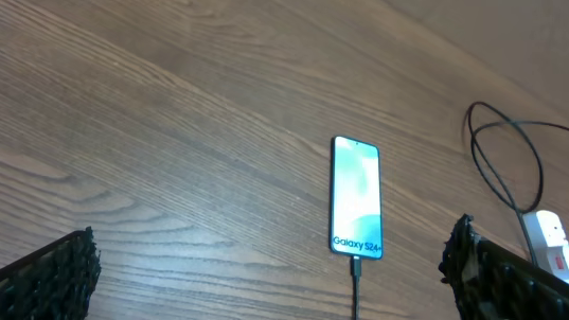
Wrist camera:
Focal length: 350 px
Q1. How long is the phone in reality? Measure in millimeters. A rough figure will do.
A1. 153 millimetres

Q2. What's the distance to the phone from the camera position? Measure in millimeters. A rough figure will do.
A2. 432 millimetres

